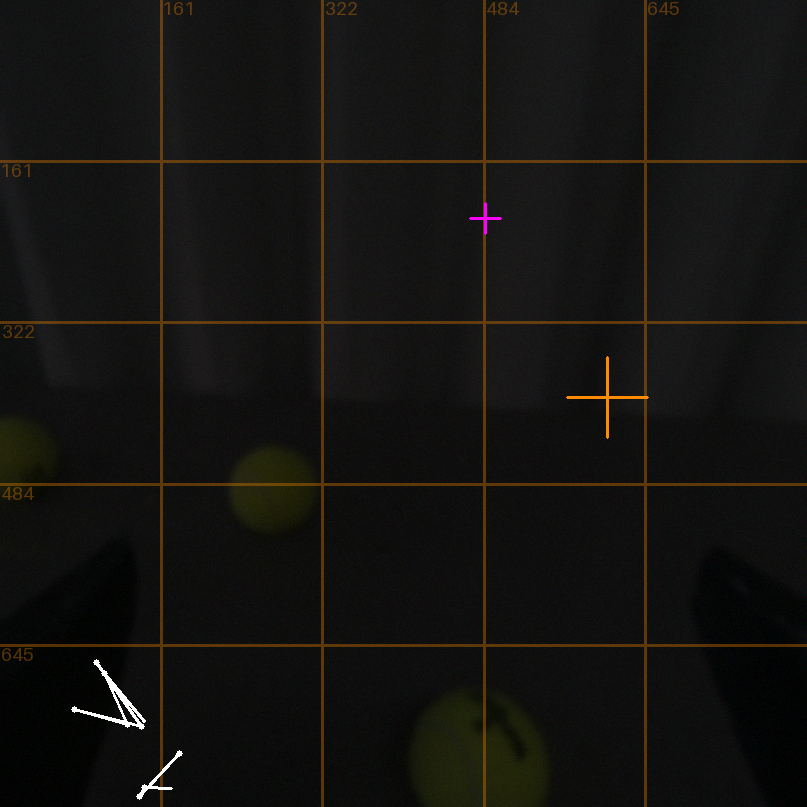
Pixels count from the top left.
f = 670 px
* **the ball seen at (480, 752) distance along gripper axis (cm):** 10.7
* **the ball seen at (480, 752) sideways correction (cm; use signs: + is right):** +5.0
